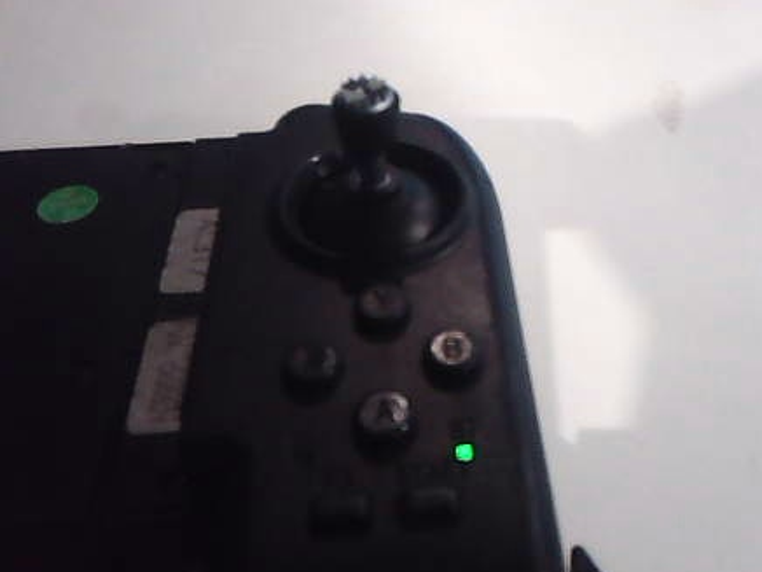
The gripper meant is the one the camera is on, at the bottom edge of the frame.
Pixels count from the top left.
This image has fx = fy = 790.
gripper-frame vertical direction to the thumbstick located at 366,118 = up
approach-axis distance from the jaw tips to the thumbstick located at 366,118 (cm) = 3.8
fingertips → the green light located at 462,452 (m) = 0.017
